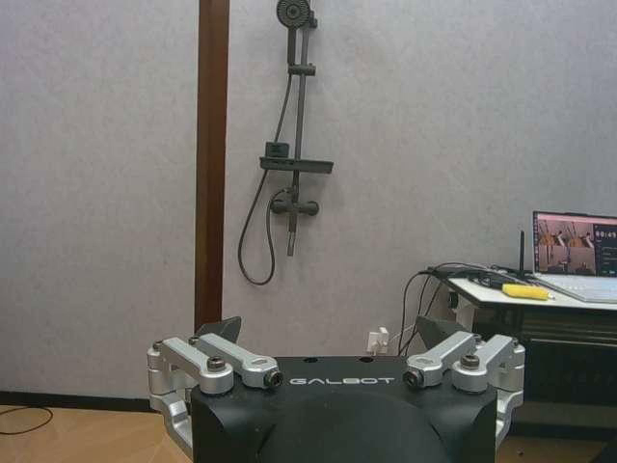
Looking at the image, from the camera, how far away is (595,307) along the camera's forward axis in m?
1.075

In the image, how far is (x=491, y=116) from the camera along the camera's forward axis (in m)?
1.514

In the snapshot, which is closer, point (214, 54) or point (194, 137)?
point (214, 54)

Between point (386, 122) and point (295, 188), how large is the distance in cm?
45.1

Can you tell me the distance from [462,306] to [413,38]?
104.3 cm

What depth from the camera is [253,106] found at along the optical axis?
4.948 feet

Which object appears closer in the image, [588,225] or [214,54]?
[214,54]

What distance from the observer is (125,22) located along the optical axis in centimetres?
147.3

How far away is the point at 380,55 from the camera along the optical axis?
1486 millimetres

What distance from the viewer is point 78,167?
154.0 centimetres

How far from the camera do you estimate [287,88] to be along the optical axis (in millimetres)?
1481

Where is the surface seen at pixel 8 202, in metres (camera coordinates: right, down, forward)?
(-1.259, -0.144, 1.561)

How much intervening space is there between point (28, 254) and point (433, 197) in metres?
1.713

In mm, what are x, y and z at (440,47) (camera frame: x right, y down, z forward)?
(509, -744, 1482)

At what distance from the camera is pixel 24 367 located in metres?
1.647

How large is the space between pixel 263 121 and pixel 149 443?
4.406 ft

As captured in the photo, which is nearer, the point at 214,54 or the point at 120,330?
the point at 214,54

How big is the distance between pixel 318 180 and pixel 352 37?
57.5cm

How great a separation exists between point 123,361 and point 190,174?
868 millimetres

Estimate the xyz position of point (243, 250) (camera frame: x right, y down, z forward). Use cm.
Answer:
(-27.9, 5.7, 157.6)

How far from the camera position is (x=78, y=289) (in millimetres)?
1601
